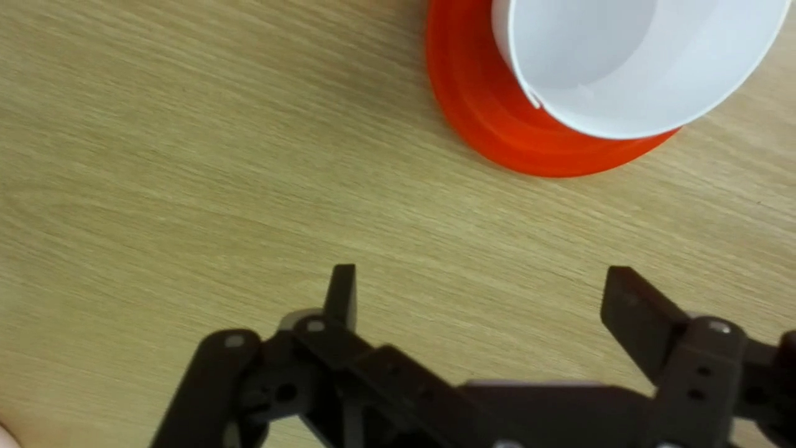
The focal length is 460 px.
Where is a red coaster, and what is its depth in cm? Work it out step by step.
Position in the image: (510, 129)
Edge pixels: (426, 35), (614, 167)
Size in the image = √((614 - 426)² + (167 - 35)²) = 230 px
True size ≈ 11.2 cm
Distance = focal length · true size / size in the image = 460 · 11.2 / 230 = 22.4 cm
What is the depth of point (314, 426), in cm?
11.2
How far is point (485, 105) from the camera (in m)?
0.219
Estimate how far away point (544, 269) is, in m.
0.265
